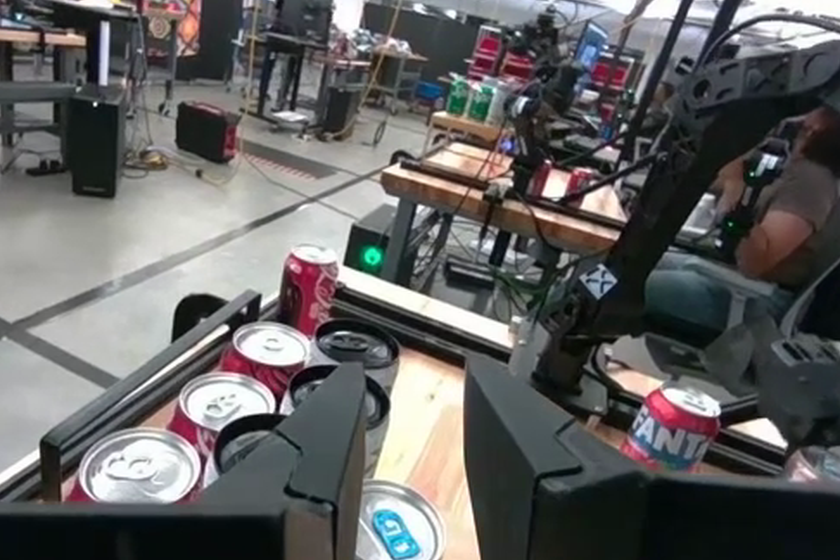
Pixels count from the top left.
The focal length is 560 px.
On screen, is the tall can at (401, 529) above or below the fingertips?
In the frame, the tall can at (401, 529) is below the fingertips.
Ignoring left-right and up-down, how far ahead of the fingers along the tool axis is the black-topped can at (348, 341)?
0.223 m or so.
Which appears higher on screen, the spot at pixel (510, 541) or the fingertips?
The fingertips are higher in the frame.
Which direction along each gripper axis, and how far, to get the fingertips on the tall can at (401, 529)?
The hand-frame displacement from the fingertips to the tall can at (401, 529) is 0.015 m right, 0.130 m down and 0.102 m forward.
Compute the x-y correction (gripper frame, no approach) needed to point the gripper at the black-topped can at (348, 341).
Move the gripper 0.009 m left and 0.094 m down.
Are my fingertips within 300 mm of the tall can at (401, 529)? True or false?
true
